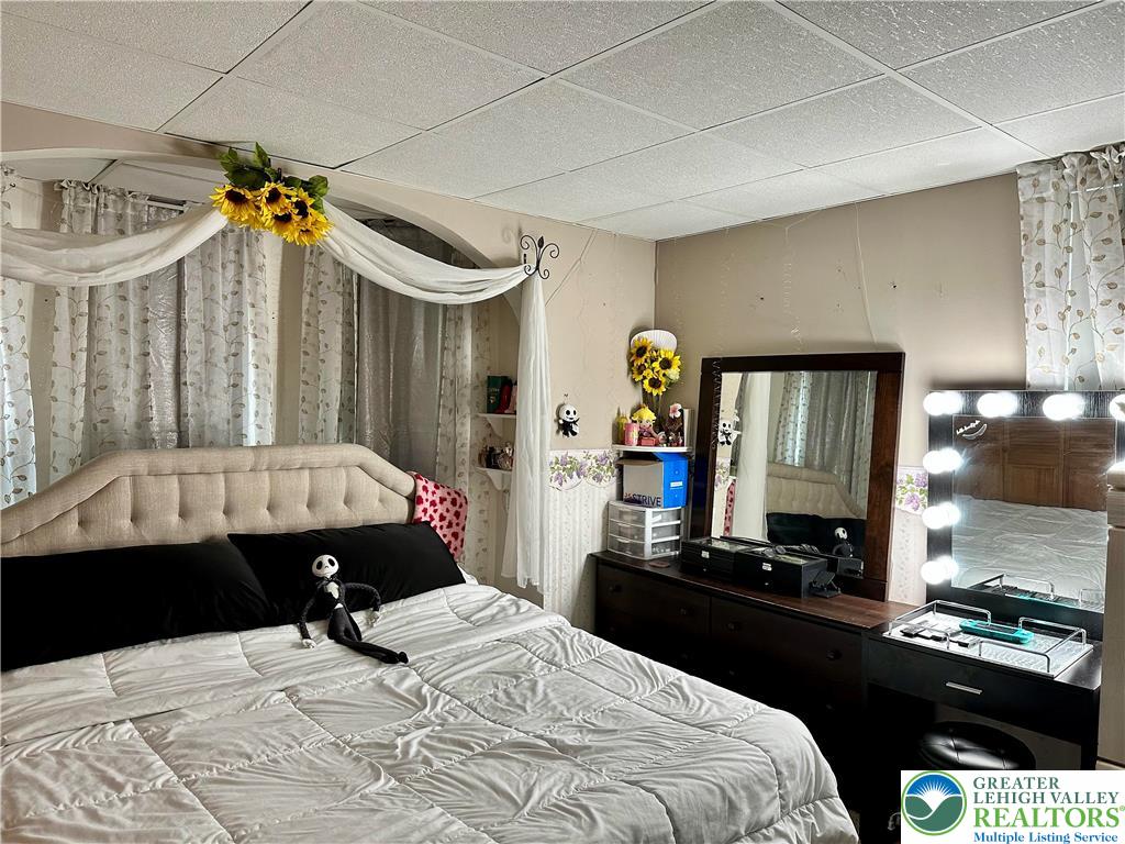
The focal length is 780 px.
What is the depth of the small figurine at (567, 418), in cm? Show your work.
Edges: (567, 402), (567, 438)
Actual size ≈ 17.4 cm
Apparent size = 438 - 402 = 36 px
Distance from the camera = focal length × actual size / apparent size = 780 × 17.4 / 36 = 377.0 cm
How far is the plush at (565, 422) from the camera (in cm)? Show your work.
Edges: (567, 402), (567, 438)
Actual size ≈ 17.4 cm
Apparent size = 438 - 402 = 36 px
Distance from the camera = focal length × actual size / apparent size = 780 × 17.4 / 36 = 377.0 cm
